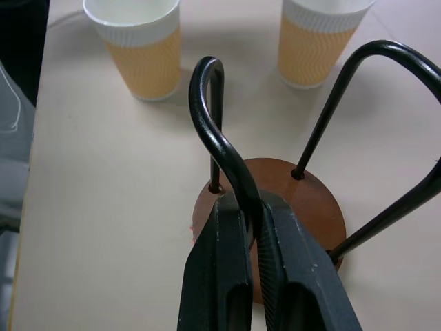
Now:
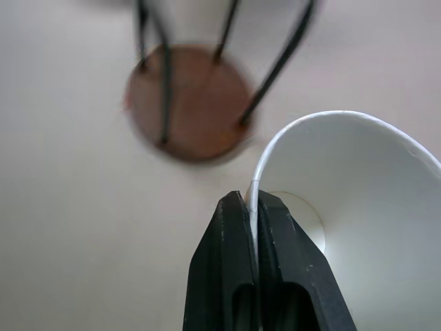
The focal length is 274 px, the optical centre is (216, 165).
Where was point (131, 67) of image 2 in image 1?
[201, 188]
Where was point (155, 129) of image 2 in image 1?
hidden
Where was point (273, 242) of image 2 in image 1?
on the gripper
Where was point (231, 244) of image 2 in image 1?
on the gripper
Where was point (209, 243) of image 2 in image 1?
on the gripper
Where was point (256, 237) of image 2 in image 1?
on the gripper
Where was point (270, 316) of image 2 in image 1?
on the gripper
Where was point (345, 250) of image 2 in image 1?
out of view
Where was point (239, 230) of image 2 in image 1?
on the gripper
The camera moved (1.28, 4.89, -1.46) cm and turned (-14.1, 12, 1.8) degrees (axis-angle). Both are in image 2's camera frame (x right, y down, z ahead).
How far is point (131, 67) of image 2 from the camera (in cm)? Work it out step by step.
Match in image 1: (201, 188)
Lens distortion: small
Corrected for the turn = (201, 188) rotated by (14.1, -12, -1.8) degrees = (141, 121)
Disparity in y = 121 - 67 = 54 px
Pixels from centre = 121 - 165 = -44 px
Depth = (focal length * move down - pixels from centre * move ahead) / disparity = (274 * 4.89 - (-44) * (-1.46)) / 54 = (1339.86 - 64.24) / 54 = 1275.62 / 54 = 23.6 cm
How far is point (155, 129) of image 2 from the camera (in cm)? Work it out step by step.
Match in image 1: hidden, so can't triangulate
Depth ~ 21.4 cm
